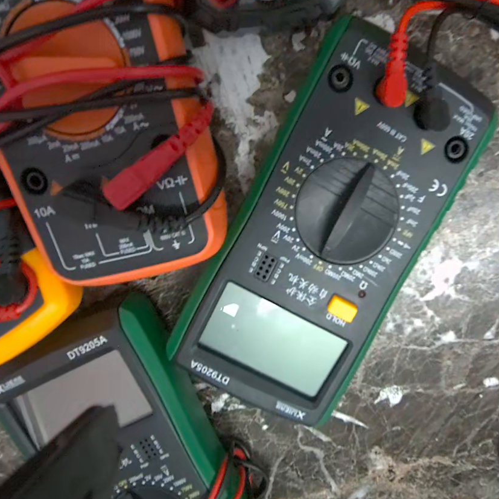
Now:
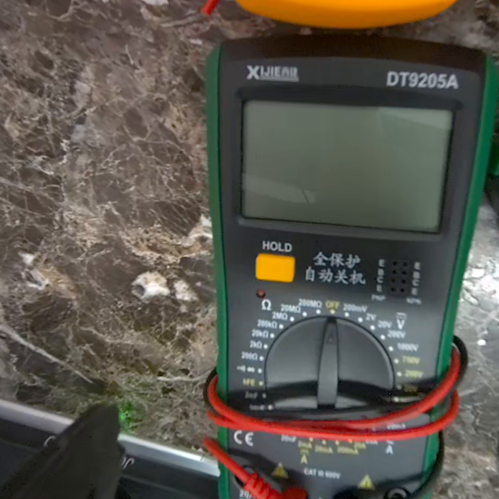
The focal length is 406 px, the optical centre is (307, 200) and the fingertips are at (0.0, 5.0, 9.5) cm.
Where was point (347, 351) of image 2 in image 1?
out of view
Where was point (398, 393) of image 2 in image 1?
out of view
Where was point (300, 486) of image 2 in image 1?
out of view
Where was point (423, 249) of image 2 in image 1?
[150, 426]
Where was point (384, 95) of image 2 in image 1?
[74, 362]
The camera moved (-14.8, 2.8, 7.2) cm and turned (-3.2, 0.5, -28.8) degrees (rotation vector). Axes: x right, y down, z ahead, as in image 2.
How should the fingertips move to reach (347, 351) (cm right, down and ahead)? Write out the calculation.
Match in image 1: out of view, so can't triangulate
Estimated depth: about 13.5 cm
Right of the camera: about 1.3 cm
Down from the camera: about 4.7 cm
From the fingertips = (right, down, depth) - fingertips = (1.3, 4.7, 13.5) - (0.0, 5.0, 9.5) = (1.3, -0.3, 4.0) cm
If I closed now, would that point be between the fingertips? no
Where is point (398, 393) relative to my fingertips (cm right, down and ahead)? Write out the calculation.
Match in image 1: out of view, so can't triangulate
Estimated depth: about 13.6 cm
Right of the camera: about 3.1 cm
Down from the camera: about 6.1 cm
From the fingertips = (right, down, depth) - fingertips = (3.1, 6.1, 13.6) - (0.0, 5.0, 9.5) = (3.1, 1.1, 4.1) cm
If I closed now, would that point be between the fingertips? no
